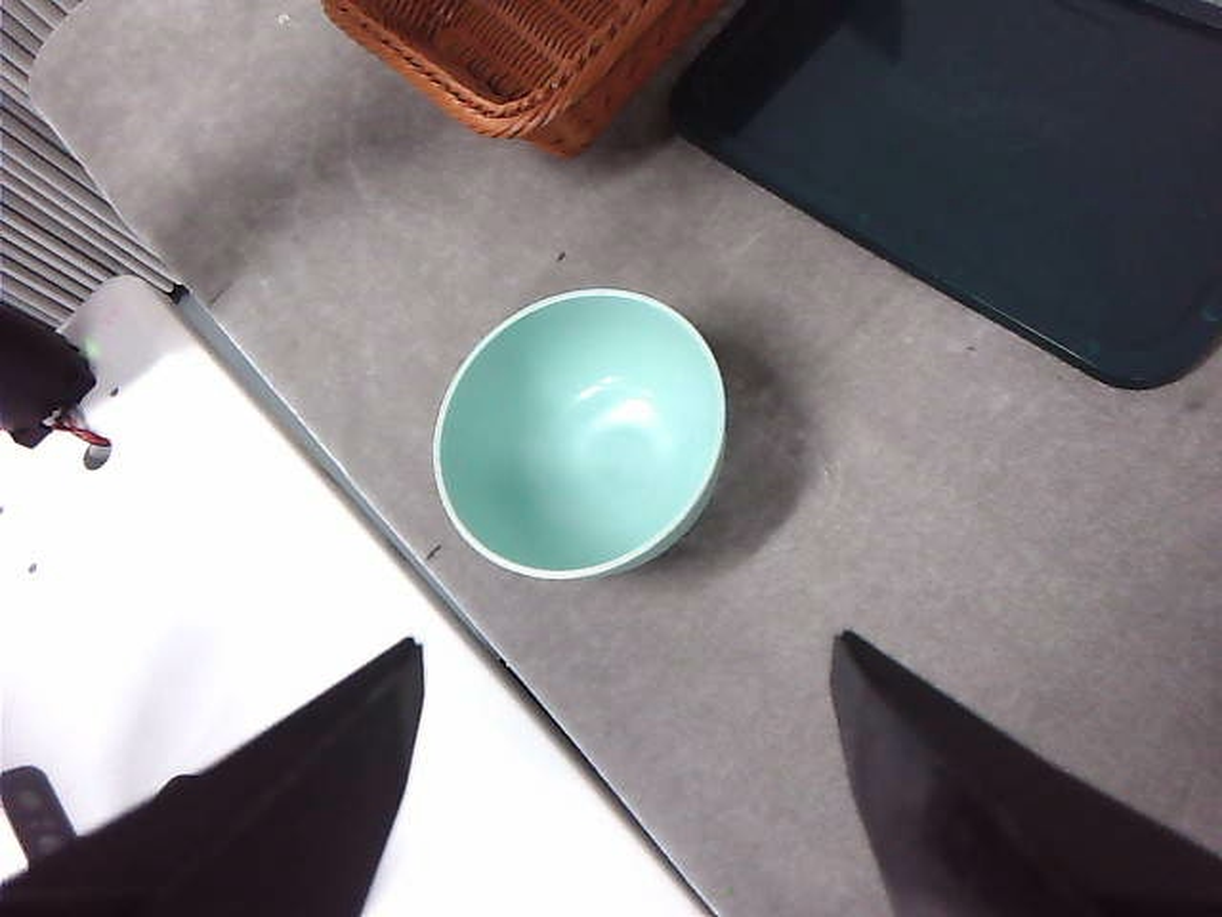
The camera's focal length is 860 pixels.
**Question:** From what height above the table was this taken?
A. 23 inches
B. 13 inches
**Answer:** B. 13 inches

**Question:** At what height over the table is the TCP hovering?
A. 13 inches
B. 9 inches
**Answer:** B. 9 inches

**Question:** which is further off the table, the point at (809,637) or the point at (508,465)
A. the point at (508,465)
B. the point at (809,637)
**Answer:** A. the point at (508,465)

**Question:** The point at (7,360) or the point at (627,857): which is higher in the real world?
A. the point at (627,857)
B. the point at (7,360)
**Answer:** B. the point at (7,360)

